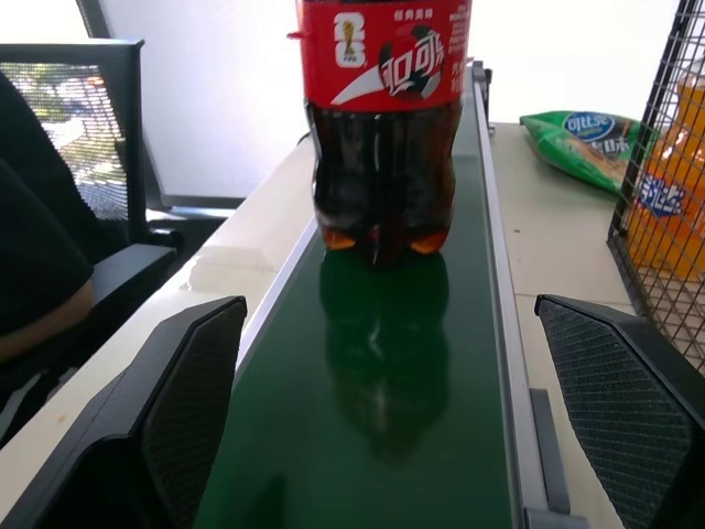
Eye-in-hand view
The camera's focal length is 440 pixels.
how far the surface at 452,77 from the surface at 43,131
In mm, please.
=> Approximately 596 millimetres.
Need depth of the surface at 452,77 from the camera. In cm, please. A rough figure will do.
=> Roughly 16 centimetres from the viewpoint.
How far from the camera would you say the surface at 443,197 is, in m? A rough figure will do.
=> Around 0.18 metres.
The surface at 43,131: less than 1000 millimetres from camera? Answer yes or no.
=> yes
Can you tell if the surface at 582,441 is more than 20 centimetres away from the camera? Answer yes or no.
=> no
